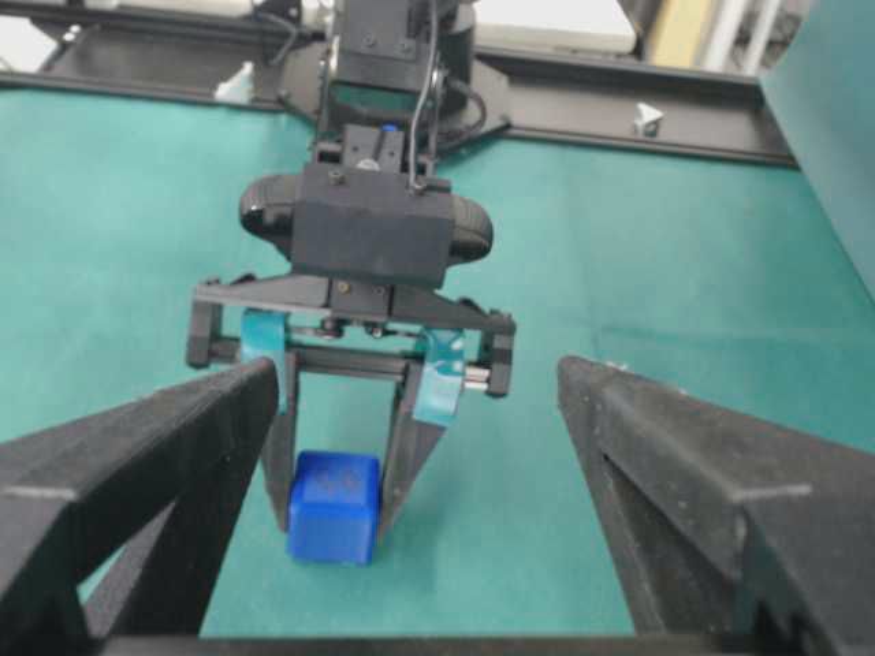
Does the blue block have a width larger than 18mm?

yes

